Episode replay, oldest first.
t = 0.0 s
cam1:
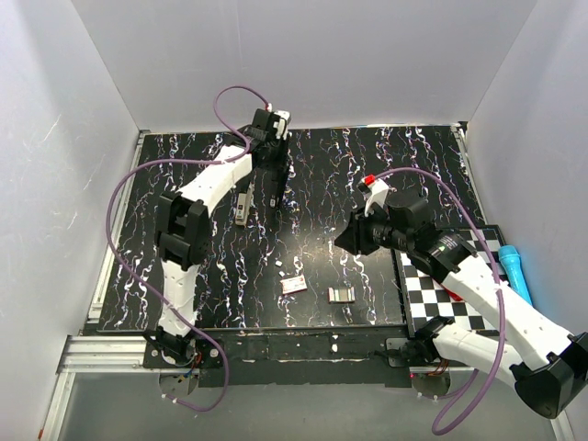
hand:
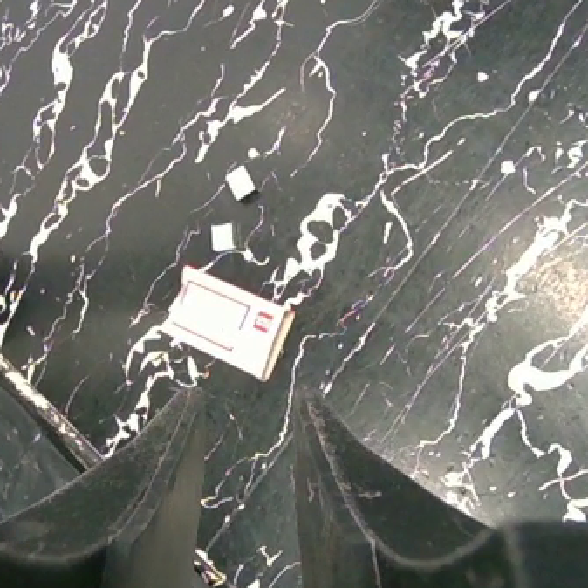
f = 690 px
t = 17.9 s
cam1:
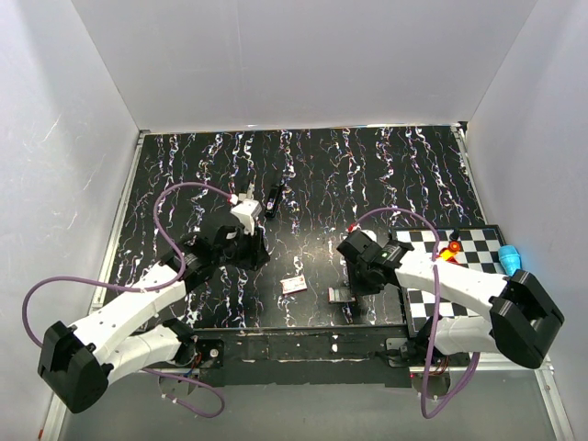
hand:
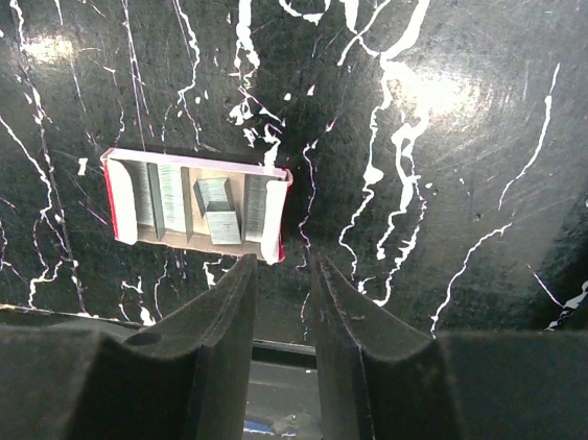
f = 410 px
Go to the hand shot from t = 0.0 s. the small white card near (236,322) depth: 366 mm.
